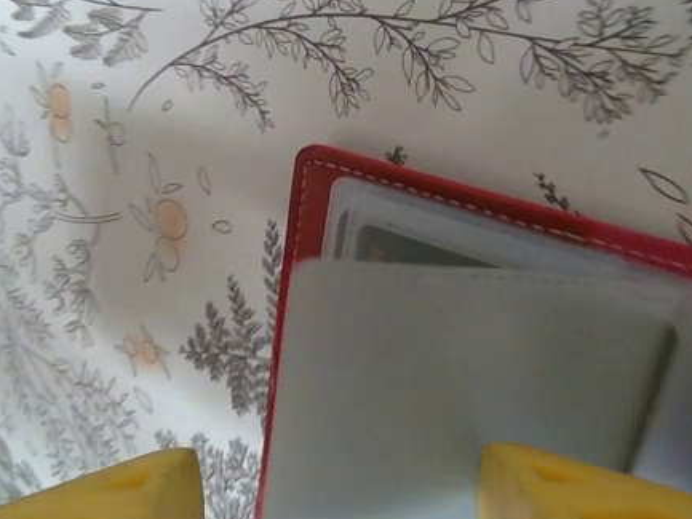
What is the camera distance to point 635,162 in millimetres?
96

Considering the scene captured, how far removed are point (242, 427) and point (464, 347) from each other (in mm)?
88

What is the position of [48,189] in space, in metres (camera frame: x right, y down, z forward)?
(-0.096, -0.023, 0.198)

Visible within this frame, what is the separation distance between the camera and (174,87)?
0.153 m

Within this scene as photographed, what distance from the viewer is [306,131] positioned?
0.433ft

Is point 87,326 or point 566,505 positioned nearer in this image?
point 566,505

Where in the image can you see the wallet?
(304, 254)

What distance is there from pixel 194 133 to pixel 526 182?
8.4 cm

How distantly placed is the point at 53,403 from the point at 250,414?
0.105 meters

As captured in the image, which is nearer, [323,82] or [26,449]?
[323,82]

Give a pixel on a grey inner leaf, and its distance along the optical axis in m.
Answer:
(456, 382), 0.098 m

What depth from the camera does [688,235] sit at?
9.4 centimetres

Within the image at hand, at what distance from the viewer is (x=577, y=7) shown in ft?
0.314

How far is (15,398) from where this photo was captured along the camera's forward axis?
24.6cm

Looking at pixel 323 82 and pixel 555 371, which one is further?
pixel 323 82

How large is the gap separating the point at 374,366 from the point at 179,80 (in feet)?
0.303

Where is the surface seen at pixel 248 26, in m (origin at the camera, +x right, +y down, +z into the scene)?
(-0.022, -0.051, 0.135)

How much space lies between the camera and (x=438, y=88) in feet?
0.368

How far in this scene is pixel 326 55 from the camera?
12.4 cm
